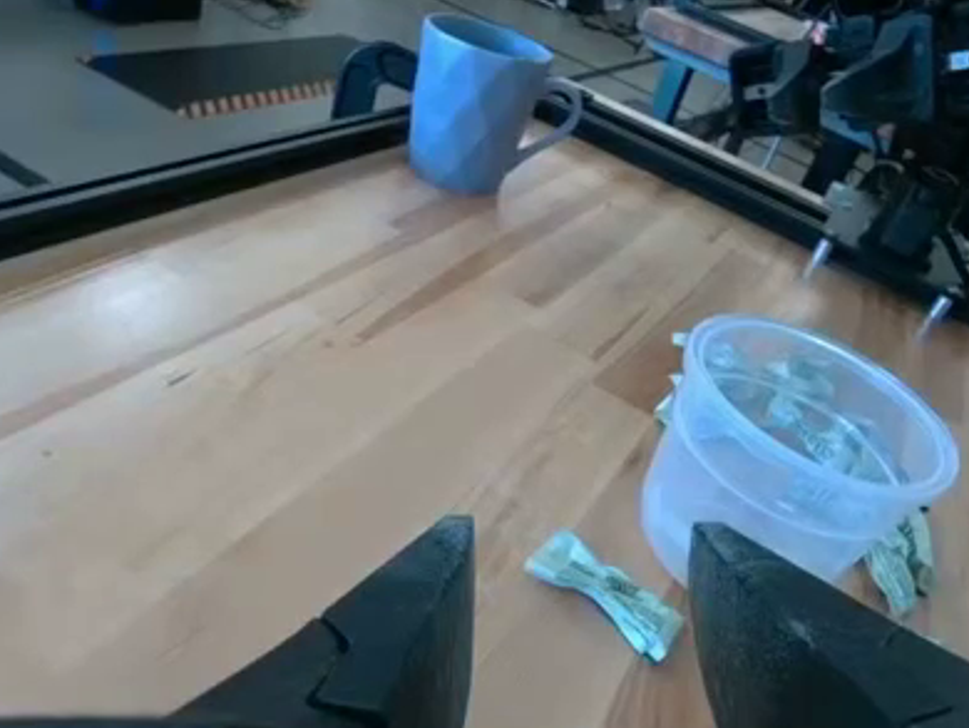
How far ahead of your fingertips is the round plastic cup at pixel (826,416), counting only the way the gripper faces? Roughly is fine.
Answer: 23 centimetres.
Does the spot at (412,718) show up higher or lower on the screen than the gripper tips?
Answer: Lower.
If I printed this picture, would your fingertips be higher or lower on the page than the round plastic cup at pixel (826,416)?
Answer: Lower.
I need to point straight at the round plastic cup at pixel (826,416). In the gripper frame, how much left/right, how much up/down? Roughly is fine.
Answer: Right 12 centimetres and down 6 centimetres.
